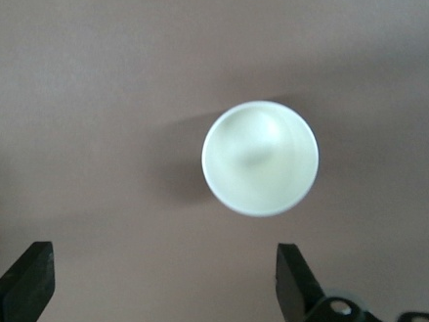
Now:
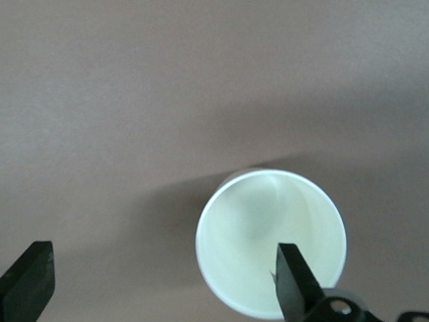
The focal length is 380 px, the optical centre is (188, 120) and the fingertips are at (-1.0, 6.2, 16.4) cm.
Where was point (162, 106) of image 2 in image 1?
[172, 54]
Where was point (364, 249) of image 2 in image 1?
[340, 171]
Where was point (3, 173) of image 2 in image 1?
[38, 113]
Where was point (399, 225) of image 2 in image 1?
[372, 154]
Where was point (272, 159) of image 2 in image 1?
[264, 97]
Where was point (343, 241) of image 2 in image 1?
[318, 156]
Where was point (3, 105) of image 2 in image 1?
[35, 54]
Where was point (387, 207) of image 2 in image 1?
[362, 139]
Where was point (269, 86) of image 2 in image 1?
[263, 37]
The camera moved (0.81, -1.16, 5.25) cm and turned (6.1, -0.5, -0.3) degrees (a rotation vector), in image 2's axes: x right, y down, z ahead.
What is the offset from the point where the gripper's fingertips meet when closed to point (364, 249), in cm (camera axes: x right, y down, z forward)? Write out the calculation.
In image 1: (340, 171)
Lens distortion: small
With the camera's turn undone = (340, 171) rotated by (-6.1, 0.5, 0.3) degrees = (347, 214)
Shift in y = 214 - 249 = -35 px
Pixels from centre = 214 - 120 = 94 px
Depth = (focal length × move down - pixels from centre × move ahead) / shift = (380 × (-1.16) - 94 × 5.25) / (-35) = (-440.8 - 493.5) / (-35) = -934.3 / (-35) = 26.7 cm
Right of the camera = (x - centre x) × depth / focal length = (364 - 188) × 26.7 / 380 = 12.4 cm
Down from the camera = (y - centre y) × depth / focal length = (249 - 120) × 26.7 / 380 = 9.1 cm
Offset = (right, down, depth) - fingertips = (12.4, 9.1, 26.7) - (-1.0, 6.2, 16.4) = (13.4, 2.9, 10.3) cm
Between the fingers? no
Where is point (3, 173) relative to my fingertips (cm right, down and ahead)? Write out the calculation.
In image 1: (38, 113)
Lens distortion: small
With the camera's turn undone = (38, 113) rotated by (-6.1, 0.5, 0.3) degrees = (41, 153)
Shift in x = 41 - 3 = 38 px
Pixels from centre = 41 - 188 = -147 px
Depth = (focal length × move right - pixels from centre × move ahead) / shift = (380 × 0.81 - (-147) × 5.25) / 38 = (307.8 - (-771.75)) / 38 = 1079.55 / 38 = 28.4 cm
Right of the camera ≈ -14.0 cm
Down from the camera ≈ 4.0 cm
Offset = (right, down, depth) - fingertips = (-14.0, 4.0, 28.4) - (-1.0, 6.2, 16.4) = (-13.0, -2.2, 12.0) cm
Between the fingers? no
